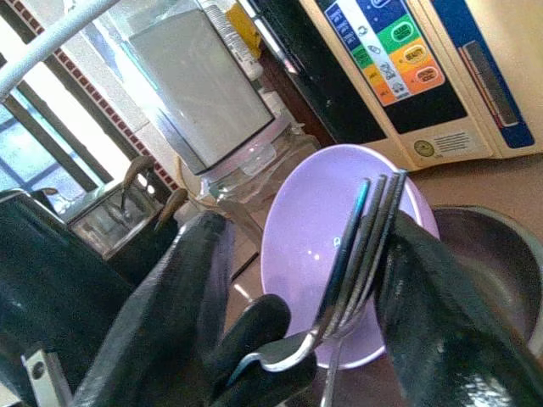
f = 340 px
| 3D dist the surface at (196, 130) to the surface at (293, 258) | 6.3 inches |
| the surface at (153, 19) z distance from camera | 13.1 inches |
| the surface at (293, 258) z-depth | 11.0 inches |
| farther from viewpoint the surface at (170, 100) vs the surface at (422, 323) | the surface at (170, 100) |
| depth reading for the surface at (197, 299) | 2.6 inches |
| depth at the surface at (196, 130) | 13.3 inches |
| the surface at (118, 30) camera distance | 12.6 inches |
